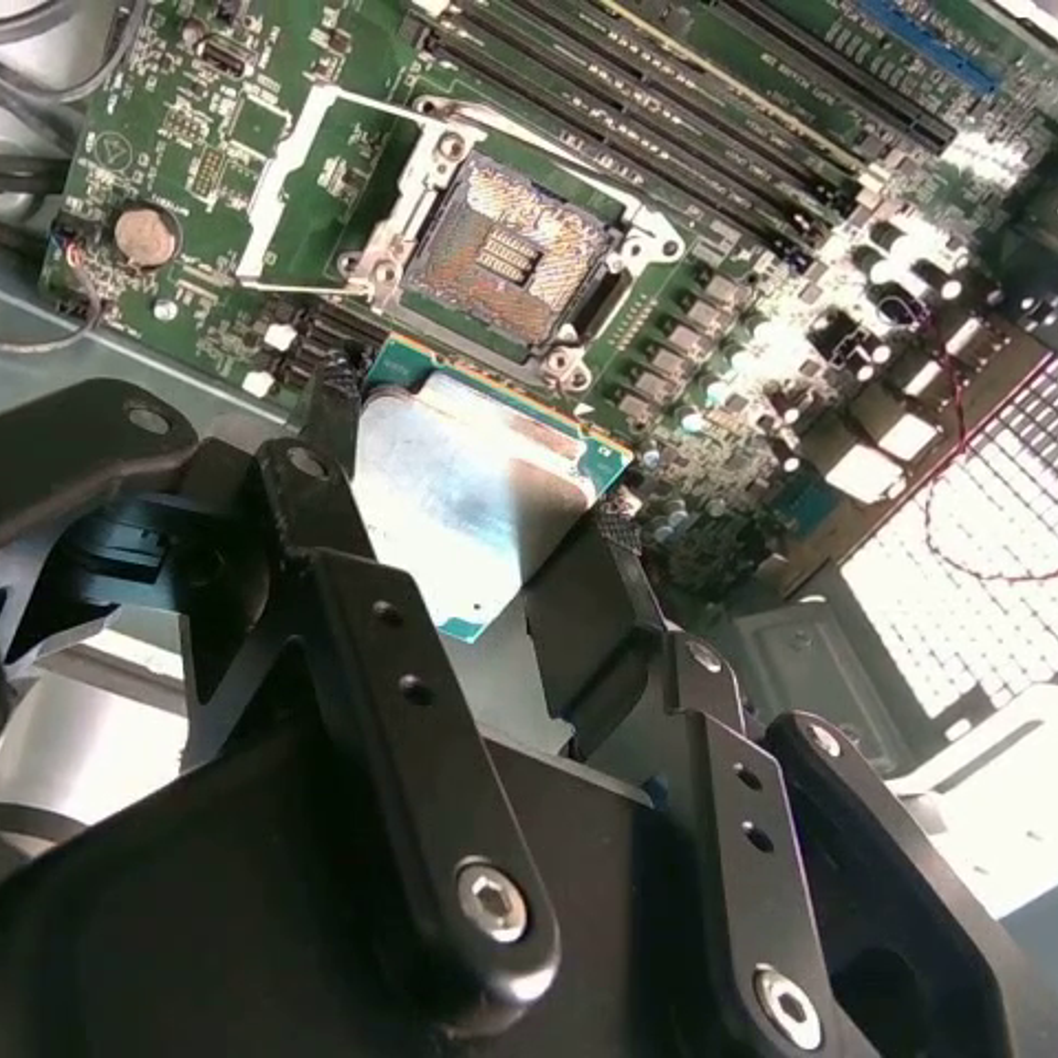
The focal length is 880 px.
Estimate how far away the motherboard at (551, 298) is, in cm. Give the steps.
Physical size ≈ 32.4 cm
Endpoints: (56, 298), (984, 298)
Size in pixels = 984 - 56 = 928 px
Distance from the camera = focal length · physical size / size in pixels = 880 · 32.4 / 928 = 30.7 cm
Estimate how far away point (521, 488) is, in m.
0.151
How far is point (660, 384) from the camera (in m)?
0.320
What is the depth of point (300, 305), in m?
0.312
